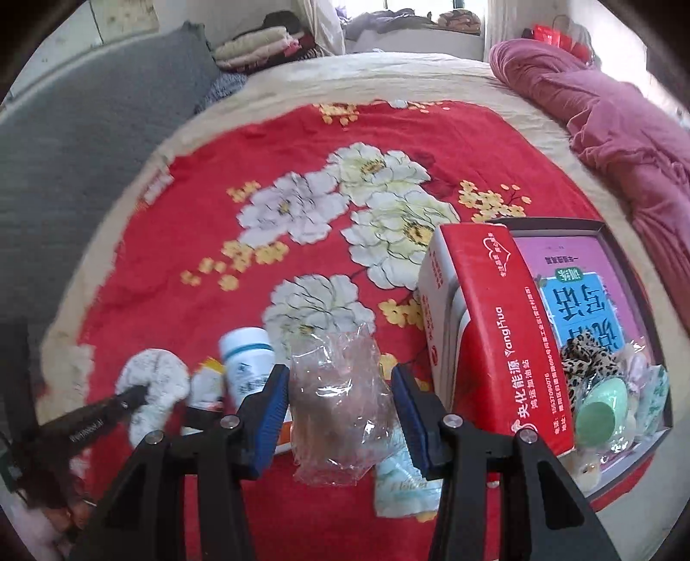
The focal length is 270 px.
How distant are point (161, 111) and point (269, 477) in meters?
1.266

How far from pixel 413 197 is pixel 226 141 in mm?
448

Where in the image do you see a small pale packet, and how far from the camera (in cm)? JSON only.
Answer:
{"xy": [401, 488], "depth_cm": 14.7}

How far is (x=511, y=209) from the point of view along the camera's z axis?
0.294m

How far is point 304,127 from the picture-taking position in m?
0.448

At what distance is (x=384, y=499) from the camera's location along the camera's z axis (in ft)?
0.477

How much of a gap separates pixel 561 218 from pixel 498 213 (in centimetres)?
9.1

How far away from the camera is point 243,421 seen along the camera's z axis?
2.87 inches

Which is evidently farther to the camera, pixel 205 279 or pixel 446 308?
pixel 205 279

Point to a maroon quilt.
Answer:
[604,112]

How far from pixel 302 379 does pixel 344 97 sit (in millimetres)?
760

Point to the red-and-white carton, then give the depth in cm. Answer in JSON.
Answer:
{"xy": [496, 328], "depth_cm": 13.9}

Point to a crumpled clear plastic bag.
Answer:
[341,401]

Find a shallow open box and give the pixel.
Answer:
(604, 229)

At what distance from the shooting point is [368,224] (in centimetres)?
30.3

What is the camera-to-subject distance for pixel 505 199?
0.304 m

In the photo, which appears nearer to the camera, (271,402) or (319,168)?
(271,402)

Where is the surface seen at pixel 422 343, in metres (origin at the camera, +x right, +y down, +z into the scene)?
(0.071, 0.037, 0.225)

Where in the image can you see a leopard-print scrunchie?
(582,358)

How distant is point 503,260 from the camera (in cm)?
16.3

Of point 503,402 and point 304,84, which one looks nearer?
point 503,402

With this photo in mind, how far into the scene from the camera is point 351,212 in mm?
320

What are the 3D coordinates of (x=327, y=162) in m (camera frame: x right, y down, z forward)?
(-0.024, -0.224, 0.384)
